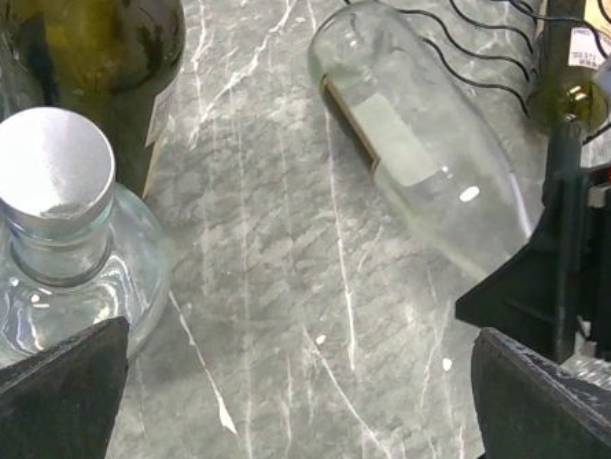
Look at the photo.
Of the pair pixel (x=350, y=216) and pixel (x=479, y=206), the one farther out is pixel (x=350, y=216).
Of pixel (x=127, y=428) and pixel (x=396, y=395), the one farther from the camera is pixel (x=396, y=395).
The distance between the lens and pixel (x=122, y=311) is 24.8 cm.
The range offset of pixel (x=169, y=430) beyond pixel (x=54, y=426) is 26.6 cm.
